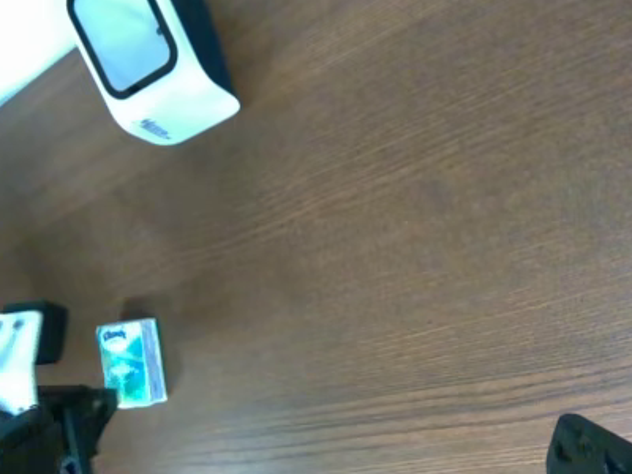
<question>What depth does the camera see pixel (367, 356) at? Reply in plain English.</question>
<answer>Estimated at 372 mm.</answer>
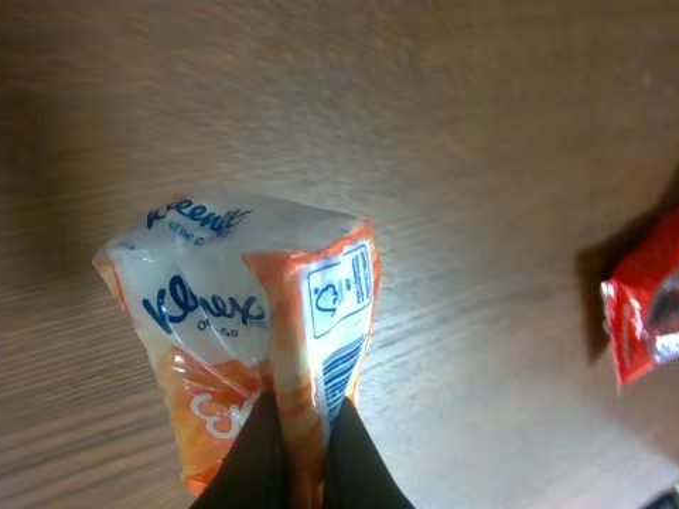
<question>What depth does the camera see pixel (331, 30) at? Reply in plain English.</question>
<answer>Estimated at 146 mm.</answer>
